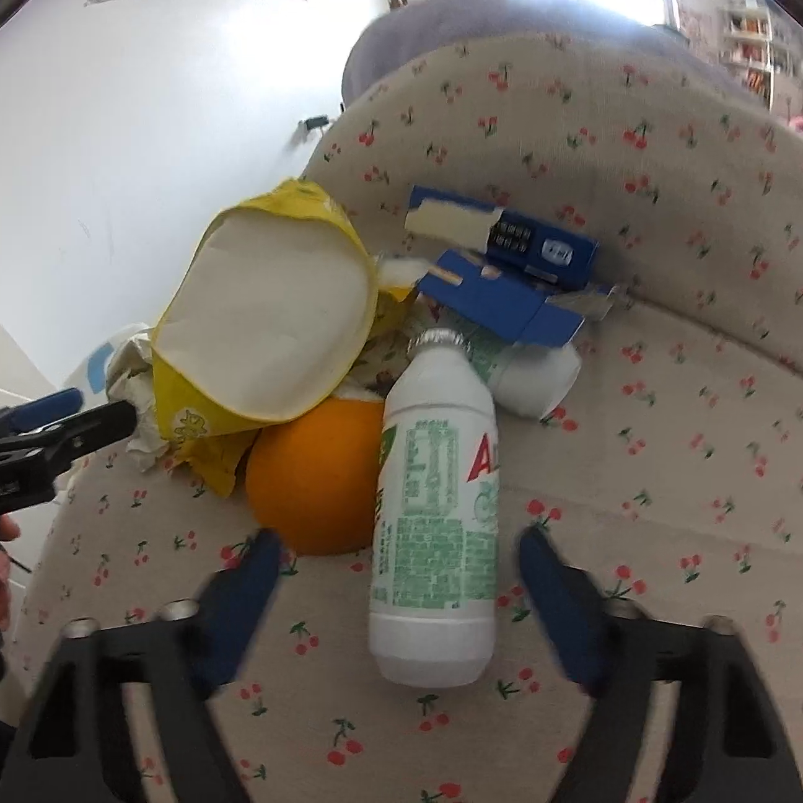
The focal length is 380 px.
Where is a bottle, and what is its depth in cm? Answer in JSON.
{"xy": [430, 636], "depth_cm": 8.9}
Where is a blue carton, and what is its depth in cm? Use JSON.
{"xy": [486, 295], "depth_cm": 13.3}
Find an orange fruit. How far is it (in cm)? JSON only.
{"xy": [313, 466], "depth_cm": 12.8}
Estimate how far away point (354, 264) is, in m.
0.132
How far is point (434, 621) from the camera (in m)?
0.090
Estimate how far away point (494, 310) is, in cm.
13.0
